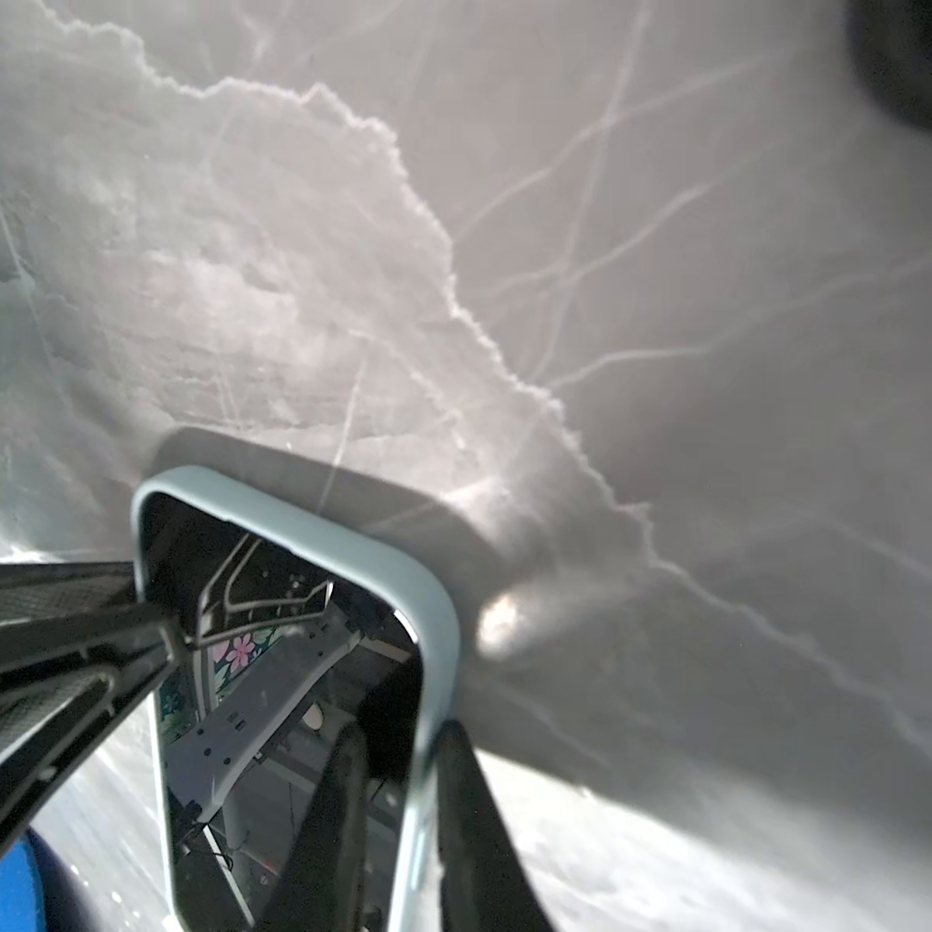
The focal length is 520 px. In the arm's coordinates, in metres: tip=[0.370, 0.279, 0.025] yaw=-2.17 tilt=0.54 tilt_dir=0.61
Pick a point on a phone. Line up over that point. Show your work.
Phone: pixel (319, 623)
Where the gripper would land: (405, 725)
Error right in the picture ≈ -0.021 m
Error up in the picture ≈ 0.013 m
Picture right, in the arm's axes = (cos(yaw), sin(yaw)) = (cos(-2.17), sin(-2.17)) = (-0.564, -0.826)
Picture up, in the arm's axes = (-sin(yaw), cos(yaw)) = (0.826, -0.564)
Move = error right × picture right + error up × picture up = -0.021 × (-0.564, -0.826) + 0.013 × (0.826, -0.564) = (0.023, 0.010) m
Goal = tip + move = (0.370, 0.279) + (0.023, 0.010) = (0.393, 0.289) m
Distance to move = √(0.023² + 0.010²) = 0.025 m
Already lined up (within 0.02 m)? 0.025 ≥ 0.02, so no
